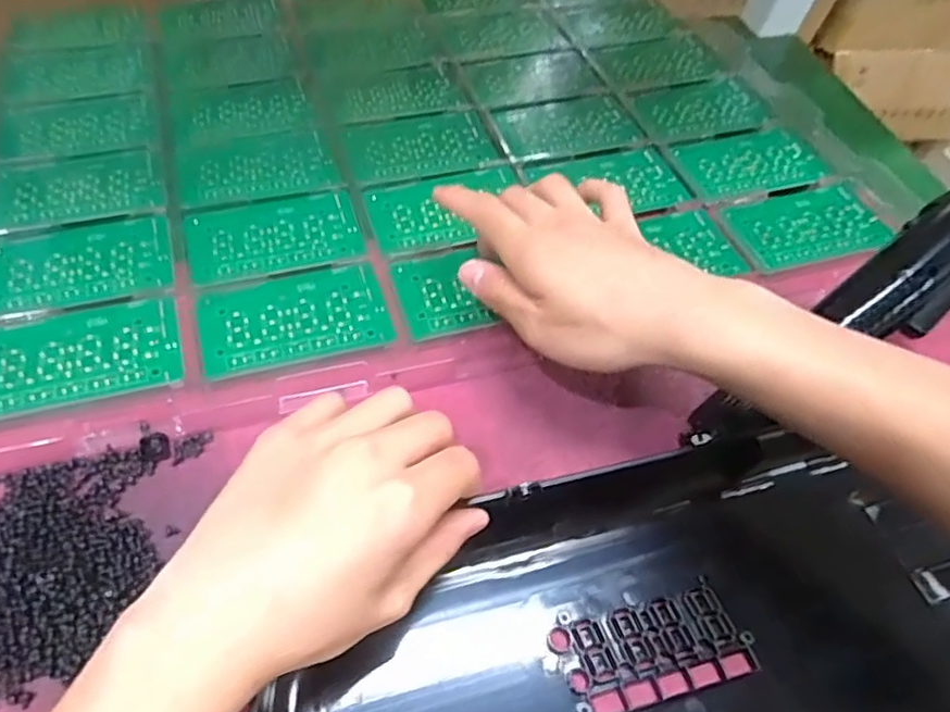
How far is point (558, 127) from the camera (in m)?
0.500
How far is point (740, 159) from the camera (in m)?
0.479
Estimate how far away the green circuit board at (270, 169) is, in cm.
44.9
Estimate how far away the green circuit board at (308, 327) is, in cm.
37.3
